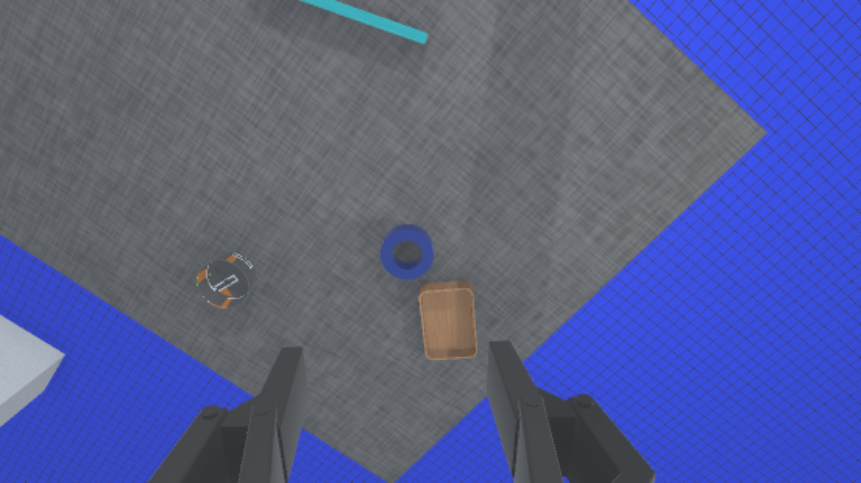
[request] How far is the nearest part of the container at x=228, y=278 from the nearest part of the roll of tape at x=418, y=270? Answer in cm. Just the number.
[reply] 14
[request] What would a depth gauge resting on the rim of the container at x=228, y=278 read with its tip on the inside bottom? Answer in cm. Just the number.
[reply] 2
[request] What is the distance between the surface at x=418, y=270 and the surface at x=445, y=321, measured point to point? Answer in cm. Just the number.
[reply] 8
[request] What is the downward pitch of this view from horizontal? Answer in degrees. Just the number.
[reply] 70
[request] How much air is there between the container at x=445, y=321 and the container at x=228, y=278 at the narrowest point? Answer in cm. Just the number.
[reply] 18
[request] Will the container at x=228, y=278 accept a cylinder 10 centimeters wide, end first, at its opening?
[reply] nope
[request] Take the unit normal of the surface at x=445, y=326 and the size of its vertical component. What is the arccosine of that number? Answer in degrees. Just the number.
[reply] 0
